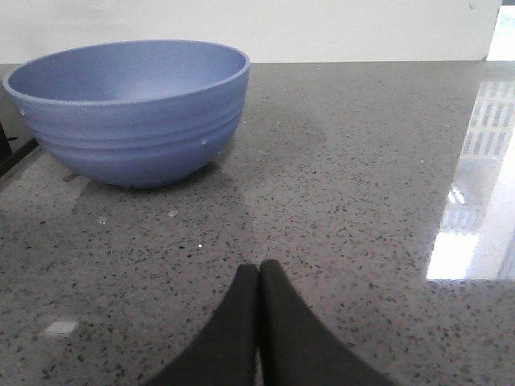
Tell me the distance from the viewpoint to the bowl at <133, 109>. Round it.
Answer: 19cm from the camera.
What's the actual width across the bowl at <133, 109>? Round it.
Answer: 12cm or so.
